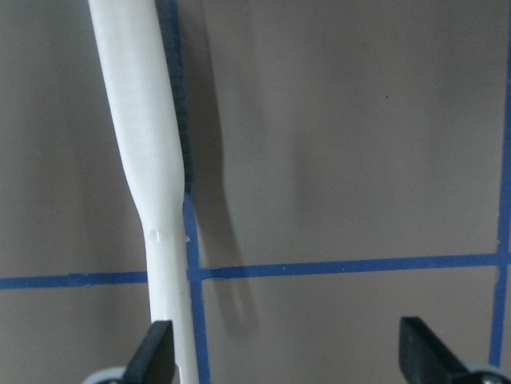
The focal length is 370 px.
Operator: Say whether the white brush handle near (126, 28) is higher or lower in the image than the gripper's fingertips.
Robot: higher
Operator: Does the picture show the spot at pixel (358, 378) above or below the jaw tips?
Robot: below
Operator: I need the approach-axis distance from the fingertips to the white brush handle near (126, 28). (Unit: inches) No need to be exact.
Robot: 3 inches
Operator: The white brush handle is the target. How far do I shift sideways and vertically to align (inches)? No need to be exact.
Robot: left 3 inches; up 6 inches
